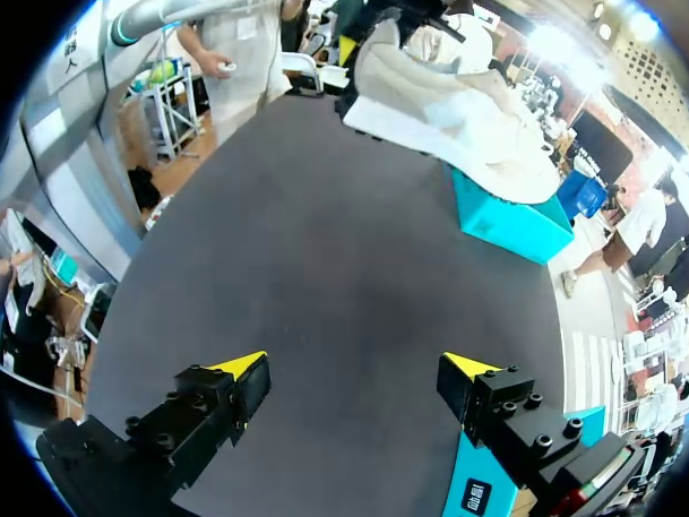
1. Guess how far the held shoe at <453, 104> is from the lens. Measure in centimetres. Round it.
I'd estimate 16 cm.
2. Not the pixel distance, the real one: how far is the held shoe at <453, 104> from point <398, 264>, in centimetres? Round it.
Roughly 29 cm.
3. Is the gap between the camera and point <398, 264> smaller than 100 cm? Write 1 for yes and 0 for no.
1
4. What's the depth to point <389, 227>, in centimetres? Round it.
The camera is 46 cm from point <389, 227>.
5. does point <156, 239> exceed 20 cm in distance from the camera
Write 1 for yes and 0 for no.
1
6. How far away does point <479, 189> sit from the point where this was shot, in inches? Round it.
Roughly 17 in.
